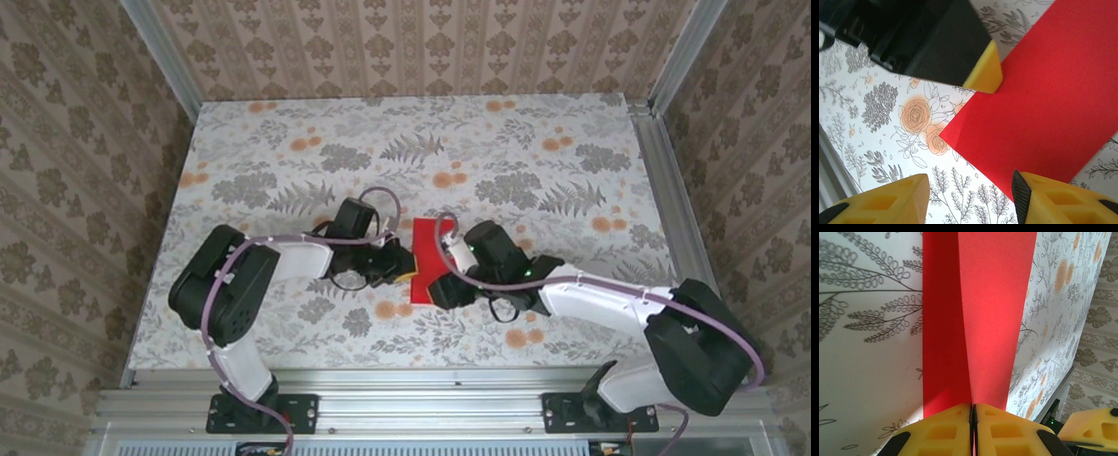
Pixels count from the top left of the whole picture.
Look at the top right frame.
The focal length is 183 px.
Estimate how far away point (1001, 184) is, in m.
0.152
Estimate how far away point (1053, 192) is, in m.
0.071
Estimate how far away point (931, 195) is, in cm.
17.5
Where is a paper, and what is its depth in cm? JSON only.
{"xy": [1043, 103], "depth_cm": 14.6}
